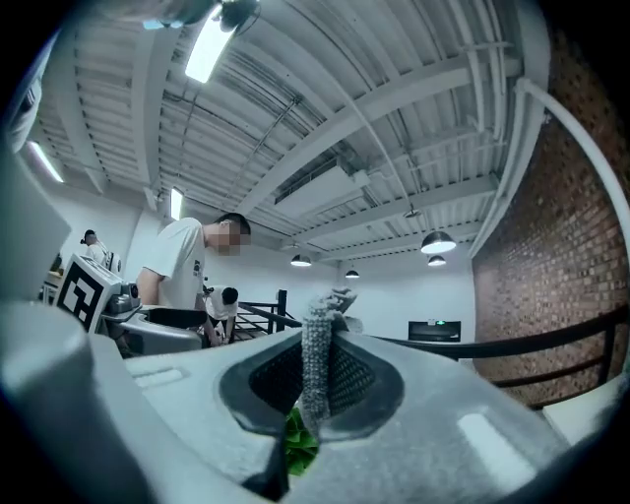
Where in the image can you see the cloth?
[316, 355]

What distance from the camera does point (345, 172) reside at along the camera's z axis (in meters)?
1.669

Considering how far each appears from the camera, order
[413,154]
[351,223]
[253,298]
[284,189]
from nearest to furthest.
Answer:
[413,154], [284,189], [351,223], [253,298]

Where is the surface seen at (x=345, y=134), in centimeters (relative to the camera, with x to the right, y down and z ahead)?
(27.8, -113.3, 119.8)

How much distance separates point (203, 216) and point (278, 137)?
3.108 meters

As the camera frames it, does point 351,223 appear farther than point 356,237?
No

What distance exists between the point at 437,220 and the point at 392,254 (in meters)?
2.541

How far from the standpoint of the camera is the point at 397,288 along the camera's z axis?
5019 mm

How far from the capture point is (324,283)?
603.3 cm

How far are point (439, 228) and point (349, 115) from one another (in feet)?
12.589

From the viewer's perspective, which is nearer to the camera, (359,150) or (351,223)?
(359,150)

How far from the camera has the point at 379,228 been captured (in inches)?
146.57

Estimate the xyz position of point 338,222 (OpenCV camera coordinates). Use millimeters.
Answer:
(512, -683, 3396)

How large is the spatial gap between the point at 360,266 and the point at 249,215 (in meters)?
4.689

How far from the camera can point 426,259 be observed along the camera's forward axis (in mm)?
4541

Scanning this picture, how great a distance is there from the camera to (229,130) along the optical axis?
1.388 m

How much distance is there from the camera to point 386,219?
2.665 meters

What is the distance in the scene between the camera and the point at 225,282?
364.3 centimetres
